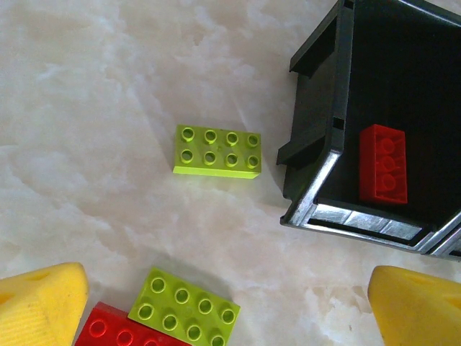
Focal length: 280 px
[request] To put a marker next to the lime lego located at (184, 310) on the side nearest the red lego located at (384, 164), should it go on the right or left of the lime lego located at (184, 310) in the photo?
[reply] Right.
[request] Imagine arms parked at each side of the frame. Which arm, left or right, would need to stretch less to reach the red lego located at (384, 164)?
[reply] Right.
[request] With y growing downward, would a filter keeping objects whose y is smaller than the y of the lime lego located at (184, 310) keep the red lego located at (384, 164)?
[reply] Yes.
